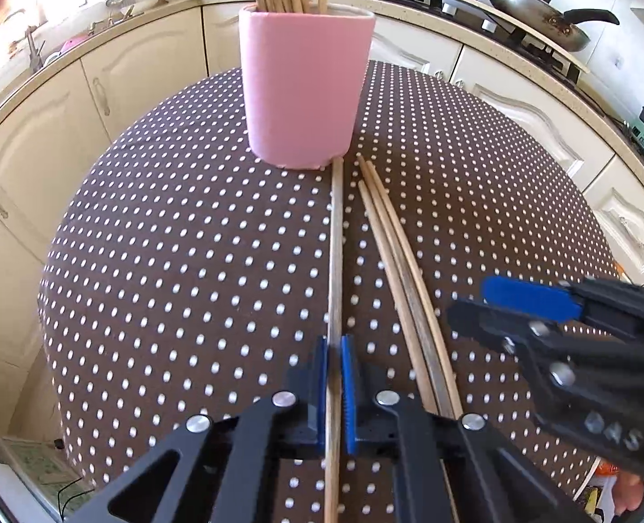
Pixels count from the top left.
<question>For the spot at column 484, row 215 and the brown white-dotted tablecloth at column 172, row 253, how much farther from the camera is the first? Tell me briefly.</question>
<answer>Roughly 0.037 m.</answer>
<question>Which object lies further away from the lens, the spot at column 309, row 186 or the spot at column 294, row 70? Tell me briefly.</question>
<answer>The spot at column 309, row 186.</answer>
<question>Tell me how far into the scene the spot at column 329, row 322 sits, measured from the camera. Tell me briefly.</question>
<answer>0.132 m.</answer>
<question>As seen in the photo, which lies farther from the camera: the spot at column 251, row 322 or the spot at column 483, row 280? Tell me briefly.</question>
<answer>Looks like the spot at column 483, row 280.</answer>
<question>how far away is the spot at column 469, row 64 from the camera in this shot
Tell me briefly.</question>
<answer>About 0.398 m.</answer>
